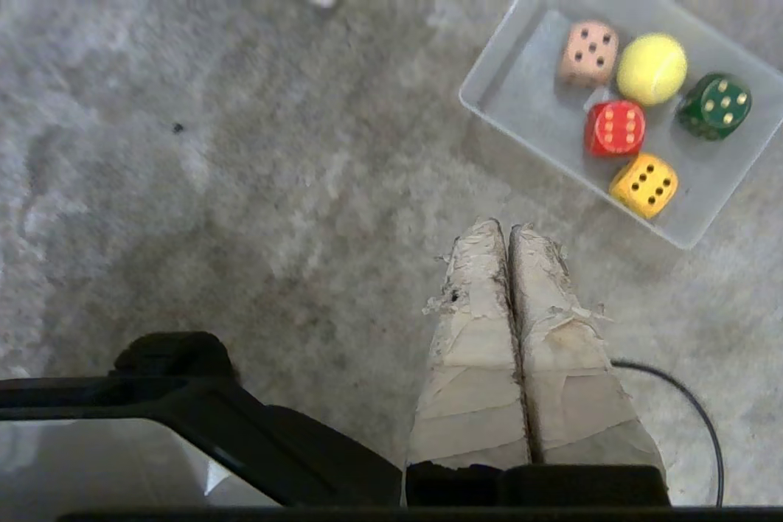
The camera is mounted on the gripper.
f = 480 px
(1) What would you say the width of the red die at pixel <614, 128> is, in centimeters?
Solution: 5.6 centimeters
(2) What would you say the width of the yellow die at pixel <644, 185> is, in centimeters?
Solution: 5.3 centimeters
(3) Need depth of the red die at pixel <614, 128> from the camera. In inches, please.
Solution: 17.7 inches
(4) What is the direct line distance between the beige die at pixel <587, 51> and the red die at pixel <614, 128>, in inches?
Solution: 3.0 inches
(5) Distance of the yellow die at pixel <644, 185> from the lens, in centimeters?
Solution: 45.2 centimeters
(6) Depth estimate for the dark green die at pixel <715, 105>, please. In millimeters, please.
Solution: 440 millimeters
